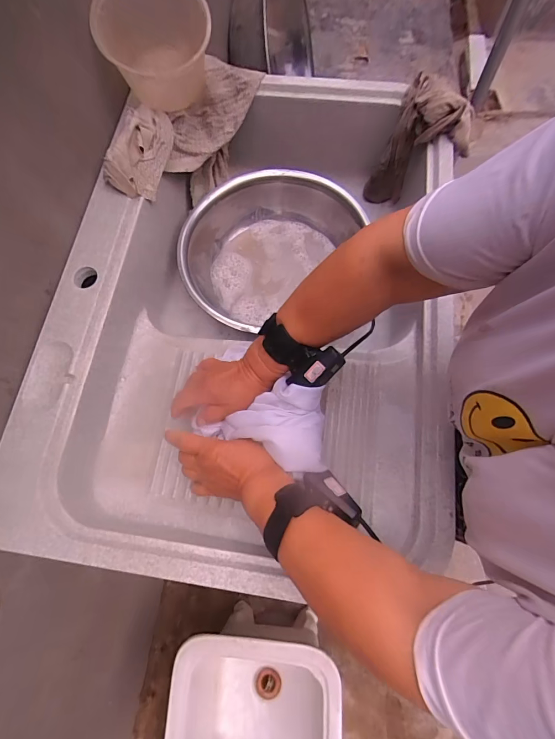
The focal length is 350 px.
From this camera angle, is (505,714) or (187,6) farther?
(187,6)

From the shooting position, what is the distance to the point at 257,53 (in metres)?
1.049

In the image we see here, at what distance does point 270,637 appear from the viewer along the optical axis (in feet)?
2.319

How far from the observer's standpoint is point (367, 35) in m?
1.719

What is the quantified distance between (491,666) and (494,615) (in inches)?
1.22

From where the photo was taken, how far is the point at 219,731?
791mm

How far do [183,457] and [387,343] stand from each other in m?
0.414

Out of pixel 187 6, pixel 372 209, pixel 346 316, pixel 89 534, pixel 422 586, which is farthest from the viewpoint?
pixel 372 209

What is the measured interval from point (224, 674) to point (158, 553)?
71.3cm

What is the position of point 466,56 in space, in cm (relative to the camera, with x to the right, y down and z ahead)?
(93.5, -154.9, 172.9)

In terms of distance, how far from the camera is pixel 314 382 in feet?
1.326

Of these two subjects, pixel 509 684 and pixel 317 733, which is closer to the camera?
pixel 509 684

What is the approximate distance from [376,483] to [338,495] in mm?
97

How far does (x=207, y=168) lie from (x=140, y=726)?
147.0 cm

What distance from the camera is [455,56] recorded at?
1726 millimetres

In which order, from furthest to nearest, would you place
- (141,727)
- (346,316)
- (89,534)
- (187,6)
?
(141,727) → (187,6) → (89,534) → (346,316)

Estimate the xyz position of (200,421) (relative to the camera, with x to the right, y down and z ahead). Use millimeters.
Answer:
(-103, 70, 468)

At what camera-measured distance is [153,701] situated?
1.021 metres

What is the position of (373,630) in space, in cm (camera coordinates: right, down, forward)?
(6.3, 17.1, 22.9)

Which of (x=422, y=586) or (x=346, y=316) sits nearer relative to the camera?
(x=422, y=586)

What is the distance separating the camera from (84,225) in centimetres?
53.4

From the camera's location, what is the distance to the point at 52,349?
0.479m

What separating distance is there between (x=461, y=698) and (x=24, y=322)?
1.849ft
